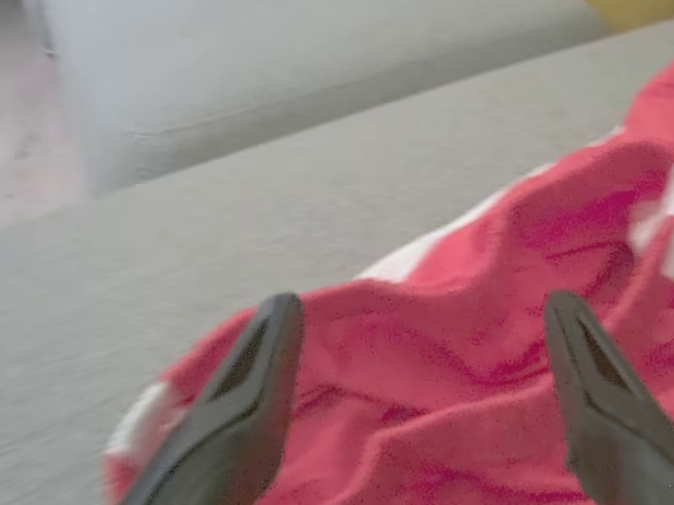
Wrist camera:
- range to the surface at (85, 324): 25 cm.
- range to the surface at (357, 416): 18 cm.
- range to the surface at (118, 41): 72 cm.
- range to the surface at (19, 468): 20 cm.
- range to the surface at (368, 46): 60 cm.
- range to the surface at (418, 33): 61 cm.
